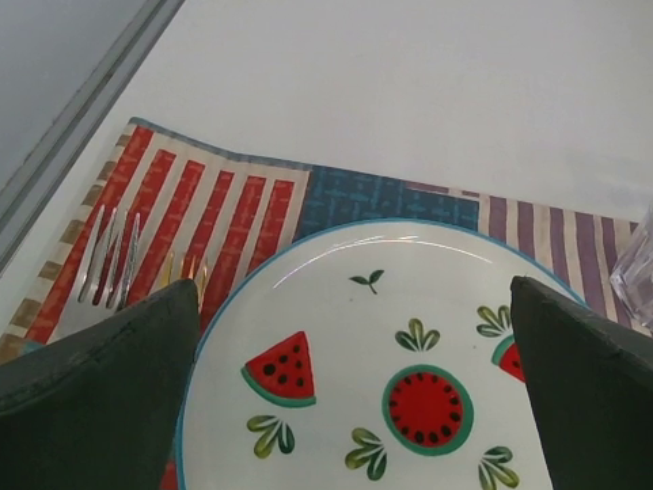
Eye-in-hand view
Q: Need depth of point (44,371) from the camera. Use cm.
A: Looks like 8.7 cm.
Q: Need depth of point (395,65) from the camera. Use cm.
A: Looks like 40.7 cm.
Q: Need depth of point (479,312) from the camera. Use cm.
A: Looks like 27.2 cm.
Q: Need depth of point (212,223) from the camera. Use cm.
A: Looks like 30.6 cm.
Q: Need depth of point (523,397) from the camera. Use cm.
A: Looks like 24.7 cm.
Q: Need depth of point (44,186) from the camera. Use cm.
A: Looks like 35.0 cm.
